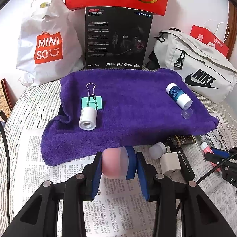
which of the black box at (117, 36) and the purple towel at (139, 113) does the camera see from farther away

The black box is the farther one.

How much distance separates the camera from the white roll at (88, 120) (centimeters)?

Approximately 17 centimeters.

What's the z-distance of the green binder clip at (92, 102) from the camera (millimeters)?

Approximately 220 millimeters.

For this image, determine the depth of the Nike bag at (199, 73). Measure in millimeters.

Estimated at 284 millimeters.

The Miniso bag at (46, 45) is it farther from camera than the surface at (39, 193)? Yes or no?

Yes.

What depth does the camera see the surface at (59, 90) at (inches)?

The depth is 11 inches.

